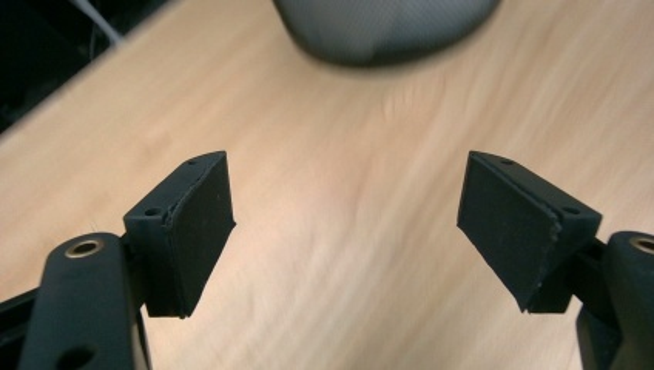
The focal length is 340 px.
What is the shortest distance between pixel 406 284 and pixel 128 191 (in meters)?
0.223

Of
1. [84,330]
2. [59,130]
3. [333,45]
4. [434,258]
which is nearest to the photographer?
[84,330]

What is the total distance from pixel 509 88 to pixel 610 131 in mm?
61

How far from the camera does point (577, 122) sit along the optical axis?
0.643 feet

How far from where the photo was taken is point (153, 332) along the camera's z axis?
0.203 m

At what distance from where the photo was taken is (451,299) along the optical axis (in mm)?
171

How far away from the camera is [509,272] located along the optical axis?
88mm

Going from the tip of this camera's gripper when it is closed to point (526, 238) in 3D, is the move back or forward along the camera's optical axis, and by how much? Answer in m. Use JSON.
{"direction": "back", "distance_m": 0.027}

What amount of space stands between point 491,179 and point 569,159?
0.130m

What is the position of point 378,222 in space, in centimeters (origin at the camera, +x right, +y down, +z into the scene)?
(3.0, 2.2, 19.9)

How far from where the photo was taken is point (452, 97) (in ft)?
0.743

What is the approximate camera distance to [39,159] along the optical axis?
12.43 inches

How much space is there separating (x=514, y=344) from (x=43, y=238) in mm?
334

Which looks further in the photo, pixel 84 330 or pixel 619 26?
pixel 619 26

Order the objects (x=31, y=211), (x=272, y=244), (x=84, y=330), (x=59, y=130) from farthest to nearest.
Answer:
(x=59, y=130) > (x=31, y=211) > (x=272, y=244) > (x=84, y=330)

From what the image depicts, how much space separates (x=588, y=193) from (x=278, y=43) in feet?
0.855

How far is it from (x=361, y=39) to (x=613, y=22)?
0.168 m

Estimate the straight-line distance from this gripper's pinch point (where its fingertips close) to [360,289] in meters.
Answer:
0.099

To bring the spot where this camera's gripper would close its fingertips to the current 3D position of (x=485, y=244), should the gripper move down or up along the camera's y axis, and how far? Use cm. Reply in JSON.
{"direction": "down", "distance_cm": 2.2}

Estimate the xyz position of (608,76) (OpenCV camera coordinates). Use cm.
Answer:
(17.4, -6.7, 20.5)

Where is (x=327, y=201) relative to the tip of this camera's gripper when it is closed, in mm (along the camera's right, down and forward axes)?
(-4, 15, 107)

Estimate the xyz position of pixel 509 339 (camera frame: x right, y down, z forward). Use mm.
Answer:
(86, 73, 157)

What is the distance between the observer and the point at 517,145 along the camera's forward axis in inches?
7.83

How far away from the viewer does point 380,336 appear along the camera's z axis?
172 millimetres

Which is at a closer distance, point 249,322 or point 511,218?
point 511,218

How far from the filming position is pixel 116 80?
346mm

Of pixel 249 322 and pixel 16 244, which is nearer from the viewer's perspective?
pixel 249 322
